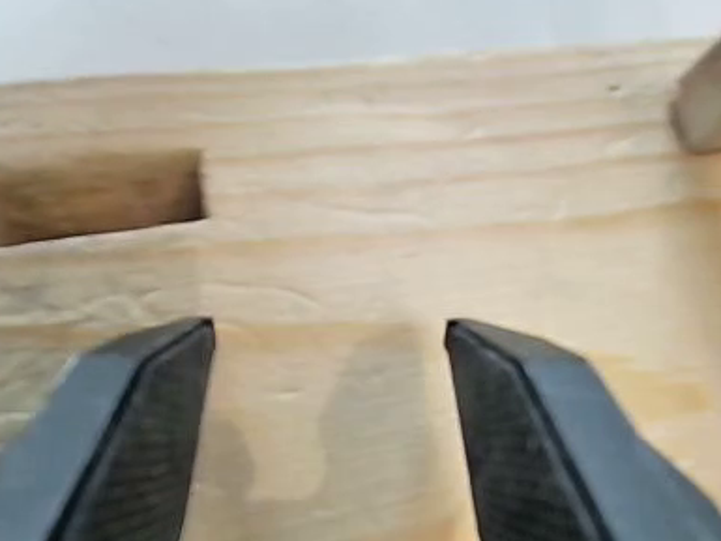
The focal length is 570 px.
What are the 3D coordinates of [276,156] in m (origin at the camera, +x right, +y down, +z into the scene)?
(-0.018, -0.025, 0.124)

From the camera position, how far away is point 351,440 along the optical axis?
106 mm

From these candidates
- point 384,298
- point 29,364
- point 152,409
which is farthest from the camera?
point 384,298

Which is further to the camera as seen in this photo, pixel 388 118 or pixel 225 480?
pixel 388 118

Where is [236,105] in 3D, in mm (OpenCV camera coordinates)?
(-27, -36, 126)

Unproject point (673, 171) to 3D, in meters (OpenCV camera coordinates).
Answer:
(0.073, -0.023, 0.143)

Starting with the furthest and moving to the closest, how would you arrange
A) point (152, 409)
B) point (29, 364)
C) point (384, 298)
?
point (384, 298) → point (29, 364) → point (152, 409)

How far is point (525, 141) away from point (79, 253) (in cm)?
10.0

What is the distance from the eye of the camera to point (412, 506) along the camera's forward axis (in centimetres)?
10.3

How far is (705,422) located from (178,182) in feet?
0.401

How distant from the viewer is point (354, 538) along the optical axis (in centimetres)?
9.9

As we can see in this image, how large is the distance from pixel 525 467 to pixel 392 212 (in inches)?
2.74

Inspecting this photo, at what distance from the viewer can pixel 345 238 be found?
12.1cm

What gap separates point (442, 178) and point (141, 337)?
0.077 meters

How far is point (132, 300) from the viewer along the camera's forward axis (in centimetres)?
10.1

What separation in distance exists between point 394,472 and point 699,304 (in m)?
0.079

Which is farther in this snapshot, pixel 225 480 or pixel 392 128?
pixel 392 128

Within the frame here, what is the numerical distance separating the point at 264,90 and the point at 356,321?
0.183 feet

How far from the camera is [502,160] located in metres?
0.135

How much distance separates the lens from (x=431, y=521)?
0.337 ft

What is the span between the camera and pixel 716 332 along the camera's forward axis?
0.424ft

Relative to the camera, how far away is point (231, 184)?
12.0 centimetres

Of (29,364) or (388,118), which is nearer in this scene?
(29,364)
